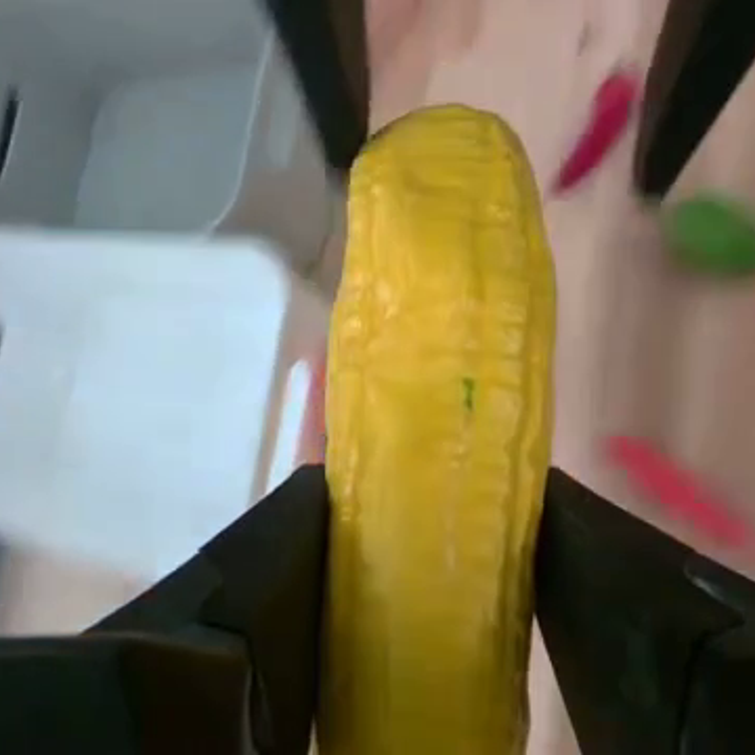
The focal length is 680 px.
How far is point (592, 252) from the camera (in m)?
0.285
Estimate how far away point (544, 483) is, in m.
0.093
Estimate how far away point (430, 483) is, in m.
0.088
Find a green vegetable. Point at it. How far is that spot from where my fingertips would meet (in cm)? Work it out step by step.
Where the fingertips would meet: pixel (428, 503), depth ≈ 11.0 cm
Green vegetable: pixel (716, 229), depth ≈ 24.7 cm
Forward = object depth - fingertip depth = 24.7 - 11.0 = 13.7 cm
Right of the fingertips ≈ 11.8 cm
Down from the fingertips ≈ -7.6 cm
Distance = √(forward² + right² + down²) = √(13.7² + 11.8² + (-7.6)²) = 19.6 cm
